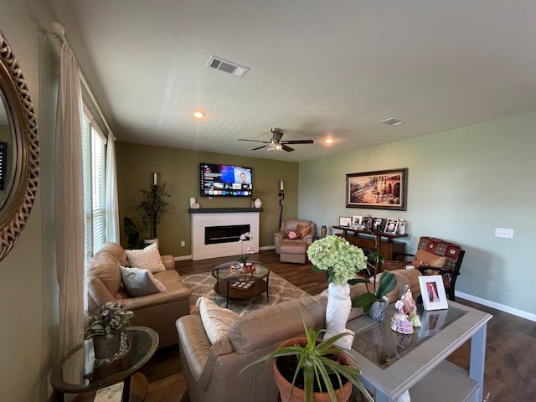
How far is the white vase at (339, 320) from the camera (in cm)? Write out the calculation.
Opposite edges: (346, 283), (344, 348)
Real size ≈ 37.2 cm
Size in the image = √((346 - 344)² + (348 - 283)²) = 65 px
Focal length ≈ 230 px
Distance from the camera = focal length × real size / size in the image = 230 × 37.2 / 65 = 131.6 cm
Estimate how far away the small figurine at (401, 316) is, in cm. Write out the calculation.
Opposite edges: (397, 300), (411, 333)
Real size ≈ 23.5 cm
Size in the image = √((411 - 397)² + (333 - 300)²) = 36 px
Distance from the camera = focal length × real size / size in the image = 230 × 23.5 / 36 = 150.1 cm
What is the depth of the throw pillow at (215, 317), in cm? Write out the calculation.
Opposite edges: (196, 300), (233, 324)
Real size ≈ 30.1 cm
Size in the image = √((233 - 196)² + (324 - 300)²) = 44 px
Distance from the camera = focal length × real size / size in the image = 230 × 30.1 / 44 = 157.3 cm
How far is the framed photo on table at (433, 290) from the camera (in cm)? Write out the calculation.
Opposite edges: (429, 275), (436, 310)
Real size ≈ 27.7 cm
Size in the image = √((436 - 429)² + (310 - 275)²) = 36 px
Distance from the camera = focal length × real size / size in the image = 230 × 27.7 / 36 = 177.0 cm
